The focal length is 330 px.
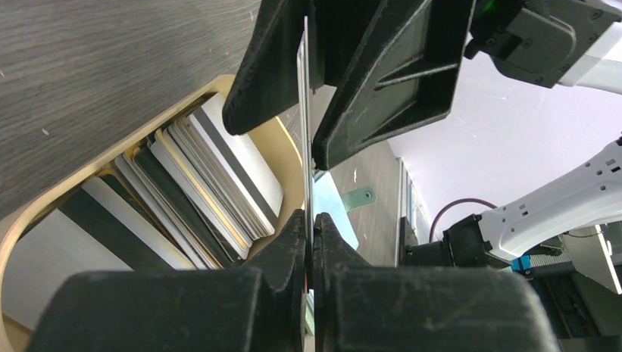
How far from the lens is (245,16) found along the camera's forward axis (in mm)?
337

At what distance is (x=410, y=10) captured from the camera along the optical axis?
114 mm

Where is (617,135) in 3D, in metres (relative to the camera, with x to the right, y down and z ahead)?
(0.616, -0.082, 0.644)

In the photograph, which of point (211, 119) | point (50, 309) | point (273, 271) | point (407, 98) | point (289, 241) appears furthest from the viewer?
point (211, 119)

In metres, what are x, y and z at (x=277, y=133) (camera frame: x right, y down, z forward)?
(-0.024, -0.031, 0.238)

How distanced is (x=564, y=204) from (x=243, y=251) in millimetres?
388

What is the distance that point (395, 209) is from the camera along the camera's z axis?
610 mm

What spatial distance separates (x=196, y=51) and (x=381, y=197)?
39.1 centimetres

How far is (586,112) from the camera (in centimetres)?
63.7

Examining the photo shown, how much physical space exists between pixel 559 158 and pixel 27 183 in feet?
2.848

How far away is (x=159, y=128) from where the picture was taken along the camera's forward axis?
0.560ft

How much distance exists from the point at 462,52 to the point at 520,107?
64.6 cm

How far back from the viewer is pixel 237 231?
19.4 cm

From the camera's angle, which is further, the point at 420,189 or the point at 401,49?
the point at 420,189

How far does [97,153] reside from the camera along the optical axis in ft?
0.526

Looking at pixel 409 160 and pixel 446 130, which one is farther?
pixel 409 160

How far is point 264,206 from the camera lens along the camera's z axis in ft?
0.680

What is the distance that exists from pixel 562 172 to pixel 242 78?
826 mm

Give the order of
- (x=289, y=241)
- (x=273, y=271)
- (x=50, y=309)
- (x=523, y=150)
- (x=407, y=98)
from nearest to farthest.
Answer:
(x=50, y=309) < (x=273, y=271) < (x=289, y=241) < (x=407, y=98) < (x=523, y=150)

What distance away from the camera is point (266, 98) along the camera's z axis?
14.8 cm

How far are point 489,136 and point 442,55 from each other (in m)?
0.662

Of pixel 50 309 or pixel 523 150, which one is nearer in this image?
pixel 50 309

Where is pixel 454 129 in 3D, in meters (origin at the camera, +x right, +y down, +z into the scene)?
(0.320, -0.104, 0.723)
